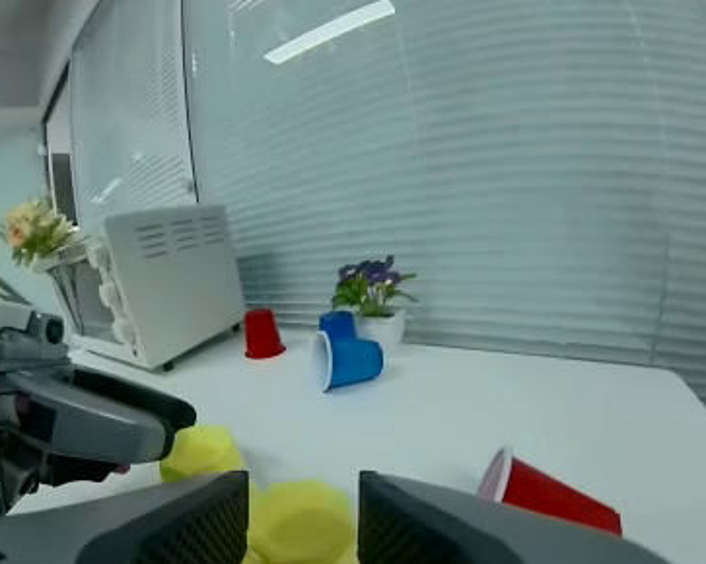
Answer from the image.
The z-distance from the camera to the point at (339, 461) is 22.7 centimeters.
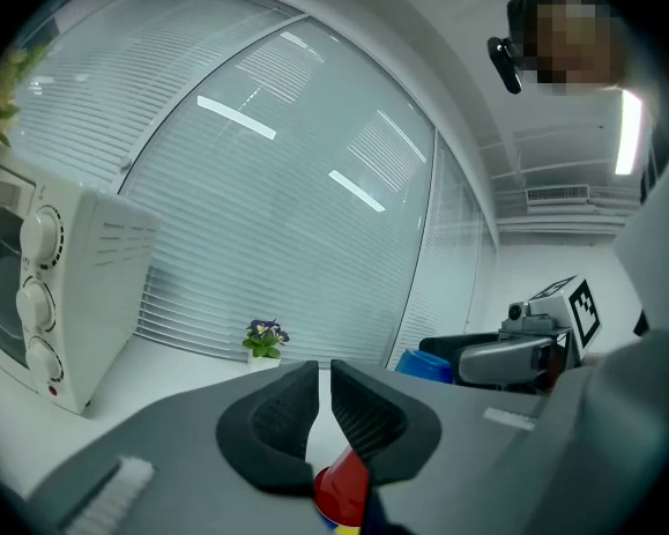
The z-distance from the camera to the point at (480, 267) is 153.7 centimeters.
